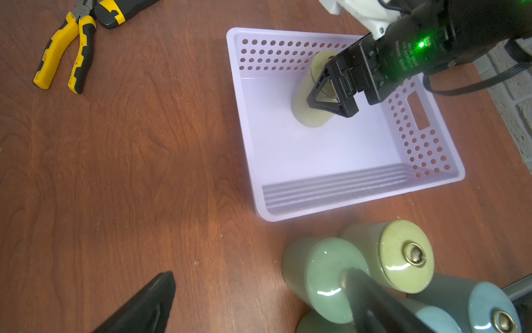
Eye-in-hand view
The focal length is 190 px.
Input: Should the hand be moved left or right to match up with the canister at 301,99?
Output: Looks like right.
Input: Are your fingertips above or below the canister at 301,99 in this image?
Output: In the image, the fingertips are below the canister at 301,99.
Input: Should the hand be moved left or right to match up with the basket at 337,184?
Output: Looks like right.
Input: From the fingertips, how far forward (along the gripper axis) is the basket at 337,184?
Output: 0.218 m ahead.
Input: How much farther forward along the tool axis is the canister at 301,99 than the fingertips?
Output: It's 0.271 m.
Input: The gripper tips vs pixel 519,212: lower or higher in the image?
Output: The gripper tips are lower in the image.
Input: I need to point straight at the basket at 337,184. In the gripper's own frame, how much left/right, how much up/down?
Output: The gripper should go 0.131 m to the right and 0.082 m down.
